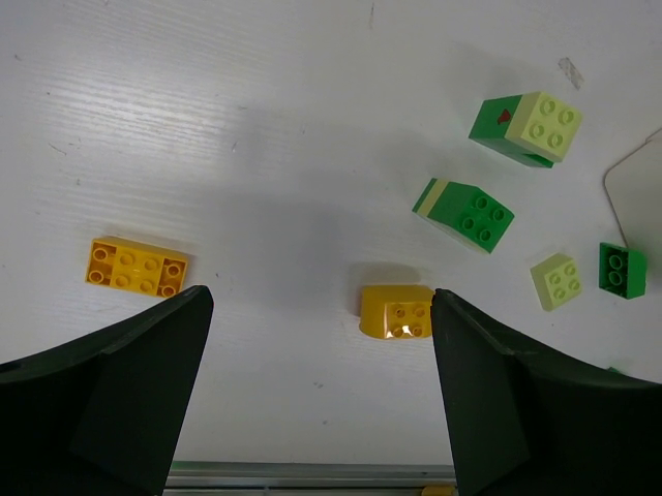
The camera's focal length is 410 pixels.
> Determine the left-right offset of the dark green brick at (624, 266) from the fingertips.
right 27 centimeters
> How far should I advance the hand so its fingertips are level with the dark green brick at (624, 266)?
14 centimeters
